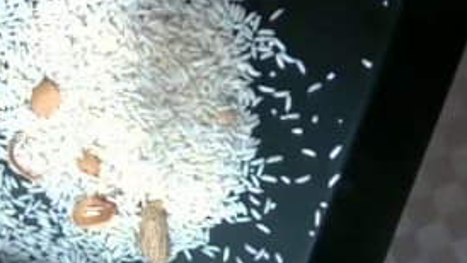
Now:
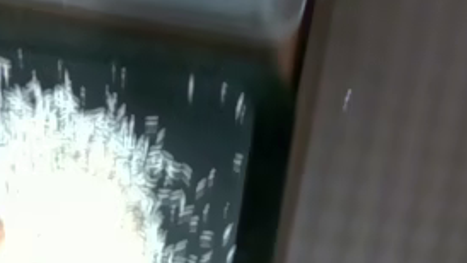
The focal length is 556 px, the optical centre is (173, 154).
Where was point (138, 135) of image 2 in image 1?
[248, 11]
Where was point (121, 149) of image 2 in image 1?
[225, 19]
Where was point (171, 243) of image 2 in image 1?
[264, 152]
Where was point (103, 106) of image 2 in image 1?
out of view
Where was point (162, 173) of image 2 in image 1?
[271, 60]
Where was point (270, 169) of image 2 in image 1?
[414, 77]
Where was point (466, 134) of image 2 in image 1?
out of view
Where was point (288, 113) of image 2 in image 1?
[460, 4]
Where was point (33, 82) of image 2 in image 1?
out of view
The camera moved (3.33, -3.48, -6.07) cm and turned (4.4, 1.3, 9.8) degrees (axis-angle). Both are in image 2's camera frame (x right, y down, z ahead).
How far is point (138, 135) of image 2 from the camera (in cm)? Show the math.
In image 1: (248, 11)
Lens distortion: small
With the camera's turn undone = (248, 11) rotated by (-4.4, -1.3, -9.8) degrees = (213, 46)
Parallax in y = 46 − 135 = -89 px
Pixels from centre = 46 − 154 = -108 px
Depth = (focal length × move down − pixels from centre × move ahead) / parallax = (556 × (-3.48) − (-108) × (-6.07)) / (-89) = (-1934.88 − 655.56) / (-89) = -2590.44 / (-89) = 29.1 cm
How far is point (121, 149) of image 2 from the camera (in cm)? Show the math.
In image 1: (225, 19)
Lens distortion: small
With the camera's turn undone = (225, 19) rotated by (-4.4, -1.3, -9.8) degrees = (192, 58)
Parallax in y = 58 − 149 = -91 px
Pixels from centre = 58 − 154 = -96 px
Depth = (focal length × move down − pixels from centre × move ahead) / parallax = (556 × (-3.48) − (-96) × (-6.07)) / (-91) = (-1934.88 − 582.72) / (-91) = -2517.6 / (-91) = 27.7 cm
